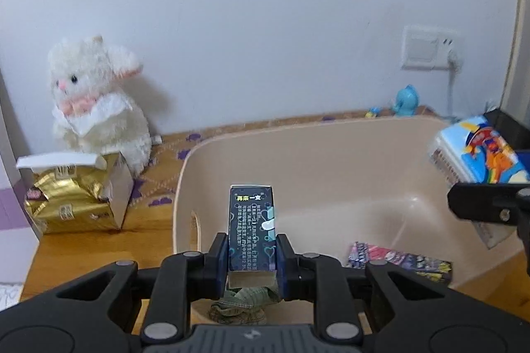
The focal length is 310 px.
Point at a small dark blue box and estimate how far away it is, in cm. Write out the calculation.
Position in the image: (252, 224)
Edges: (228, 228), (274, 228)
Span in the image = 274 − 228 = 46 px
Physical span ≈ 2.2 cm
Depth = focal length × physical span ÷ span in the image = 310 × 2.2 ÷ 46 = 14.8 cm
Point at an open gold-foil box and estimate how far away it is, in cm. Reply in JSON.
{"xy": [74, 199], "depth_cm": 34.6}
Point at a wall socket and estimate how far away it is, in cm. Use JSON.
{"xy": [430, 48], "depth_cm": 55.2}
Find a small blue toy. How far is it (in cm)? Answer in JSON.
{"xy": [405, 102], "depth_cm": 53.4}
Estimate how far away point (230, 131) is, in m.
0.56
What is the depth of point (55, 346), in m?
0.05
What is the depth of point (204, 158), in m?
0.30
